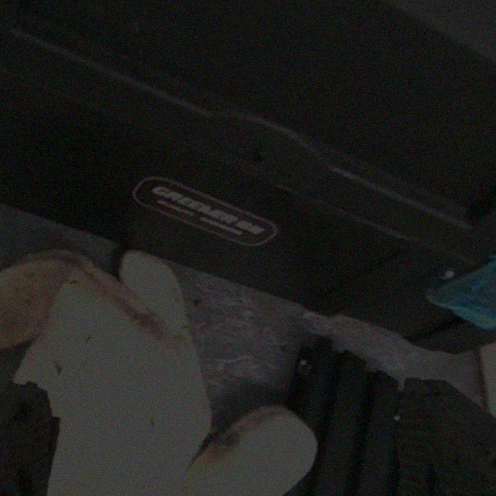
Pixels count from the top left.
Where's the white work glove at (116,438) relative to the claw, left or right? Left.
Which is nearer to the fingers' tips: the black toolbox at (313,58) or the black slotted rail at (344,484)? The black toolbox.
